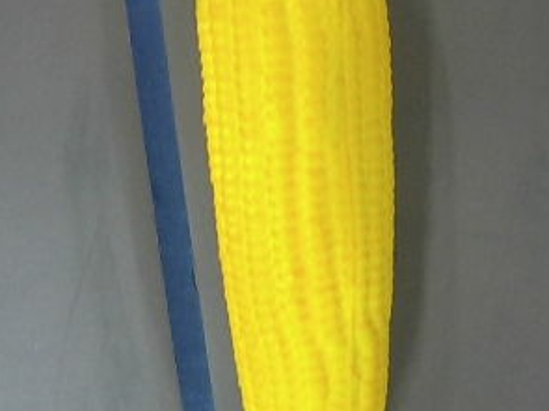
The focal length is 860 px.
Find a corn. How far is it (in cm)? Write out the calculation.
Position in the image: (293, 32)
Edges: (216, 222), (393, 208)
Size in pixels = sqrt((393 - 216)**2 + (222 - 208)**2) = 178 px
True size ~ 4.7 cm
Depth = focal length * true size / size in pixels = 860 * 4.7 / 178 = 22.7 cm
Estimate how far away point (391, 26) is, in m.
0.25
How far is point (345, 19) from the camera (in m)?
0.21
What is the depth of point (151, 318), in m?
0.26
